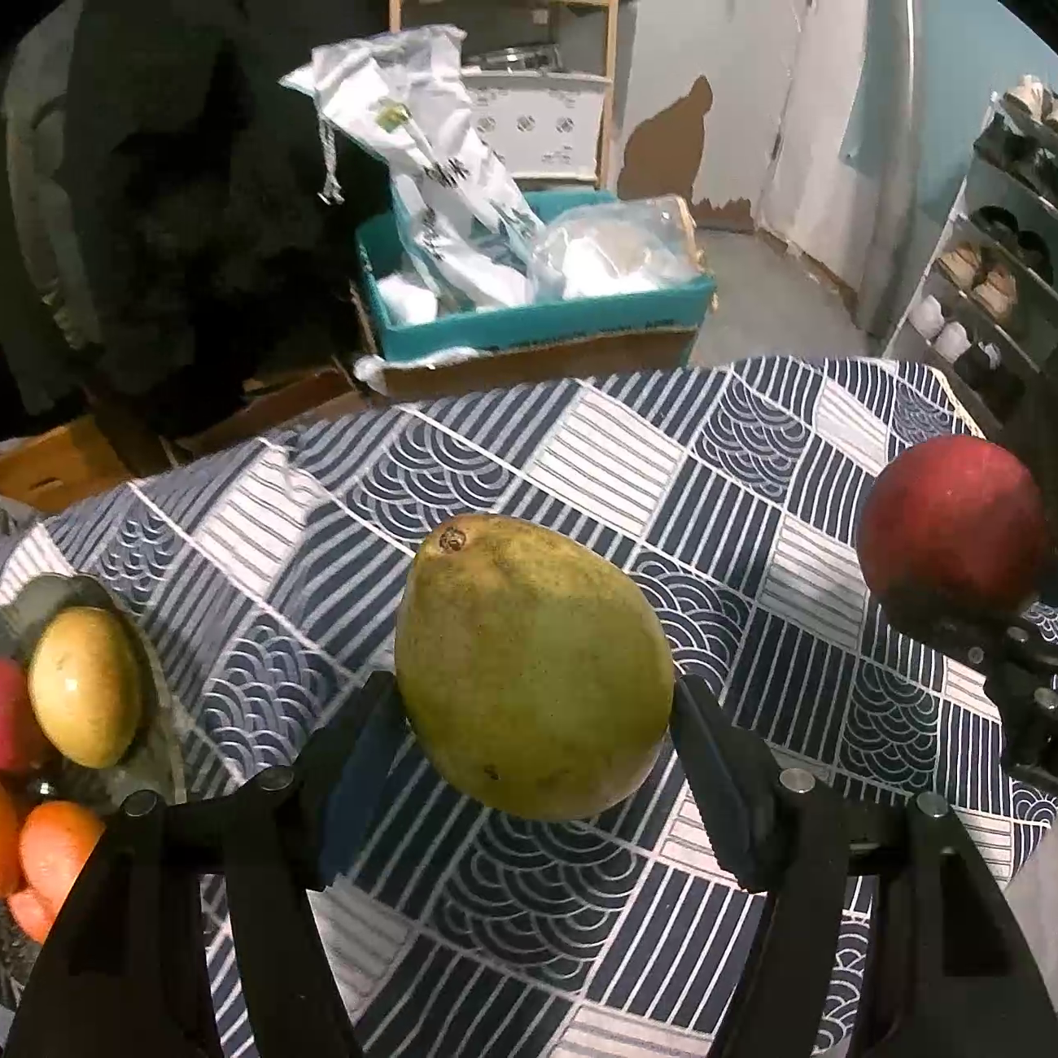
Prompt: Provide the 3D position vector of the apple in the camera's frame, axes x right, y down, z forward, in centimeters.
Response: 11.9, -0.8, 10.5

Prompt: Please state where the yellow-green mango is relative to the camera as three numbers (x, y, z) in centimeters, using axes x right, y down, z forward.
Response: -0.1, 2.1, 8.9

